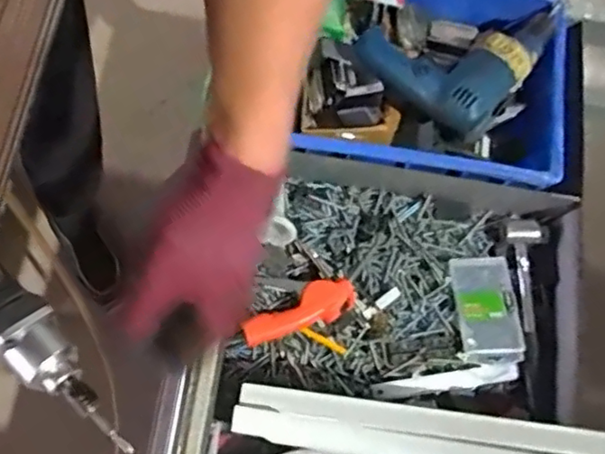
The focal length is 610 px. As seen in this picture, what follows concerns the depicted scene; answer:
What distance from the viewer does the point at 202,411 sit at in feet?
1.730

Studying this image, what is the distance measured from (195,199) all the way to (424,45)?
0.579 metres

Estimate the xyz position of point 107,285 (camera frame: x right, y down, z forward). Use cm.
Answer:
(-38.2, 11.5, 115.6)

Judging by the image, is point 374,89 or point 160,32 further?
point 160,32

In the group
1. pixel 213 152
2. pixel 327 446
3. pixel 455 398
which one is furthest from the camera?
pixel 455 398

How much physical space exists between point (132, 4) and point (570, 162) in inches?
41.55

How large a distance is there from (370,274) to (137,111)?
862 millimetres

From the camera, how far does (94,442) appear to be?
1.037 metres

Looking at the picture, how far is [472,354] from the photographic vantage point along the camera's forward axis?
0.753 metres

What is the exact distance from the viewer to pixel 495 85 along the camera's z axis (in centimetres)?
76.9

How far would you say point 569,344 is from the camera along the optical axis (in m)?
0.781

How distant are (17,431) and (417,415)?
0.769 metres

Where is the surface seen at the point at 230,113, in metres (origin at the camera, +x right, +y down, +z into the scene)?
(-0.043, -0.066, 0.361)

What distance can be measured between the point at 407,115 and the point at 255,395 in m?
0.393

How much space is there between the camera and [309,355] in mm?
744

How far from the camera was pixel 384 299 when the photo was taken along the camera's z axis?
77.7cm

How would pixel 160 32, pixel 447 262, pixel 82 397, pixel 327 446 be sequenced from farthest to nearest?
pixel 160 32, pixel 447 262, pixel 327 446, pixel 82 397

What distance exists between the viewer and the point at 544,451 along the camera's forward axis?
0.657m

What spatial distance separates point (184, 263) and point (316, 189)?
465 mm

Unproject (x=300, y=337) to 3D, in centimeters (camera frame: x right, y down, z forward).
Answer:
(-0.4, 13.6, 75.3)

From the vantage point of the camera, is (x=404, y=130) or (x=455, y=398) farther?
(x=404, y=130)

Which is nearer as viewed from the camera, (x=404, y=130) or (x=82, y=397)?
(x=82, y=397)

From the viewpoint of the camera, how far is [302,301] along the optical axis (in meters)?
0.729
